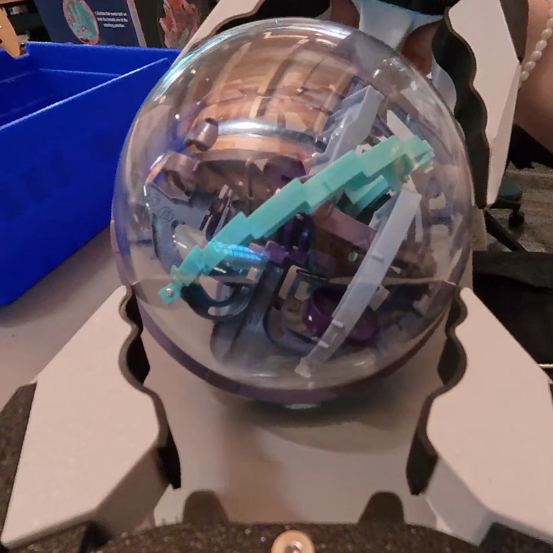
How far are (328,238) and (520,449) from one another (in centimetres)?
7.0

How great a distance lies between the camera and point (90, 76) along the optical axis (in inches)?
17.16

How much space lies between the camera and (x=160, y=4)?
52.3cm

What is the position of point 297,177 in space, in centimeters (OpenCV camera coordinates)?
(0.7, -2.9, 10.8)

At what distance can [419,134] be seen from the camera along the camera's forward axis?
4.52 inches

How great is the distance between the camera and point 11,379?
0.708 ft

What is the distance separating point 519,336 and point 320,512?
0.247m

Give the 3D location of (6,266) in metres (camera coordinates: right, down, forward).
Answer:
(-0.187, -0.004, 0.257)

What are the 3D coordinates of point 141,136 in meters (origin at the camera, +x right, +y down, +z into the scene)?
(-0.044, -0.045, 0.125)

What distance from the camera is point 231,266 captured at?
108 mm

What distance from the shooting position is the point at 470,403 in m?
0.074

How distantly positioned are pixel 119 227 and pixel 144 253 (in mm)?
15

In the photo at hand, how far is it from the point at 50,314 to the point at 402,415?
246mm

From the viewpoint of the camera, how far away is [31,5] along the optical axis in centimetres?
182.3

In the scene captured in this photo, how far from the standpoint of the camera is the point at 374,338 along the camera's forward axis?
113 millimetres

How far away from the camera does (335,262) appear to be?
10.6 centimetres
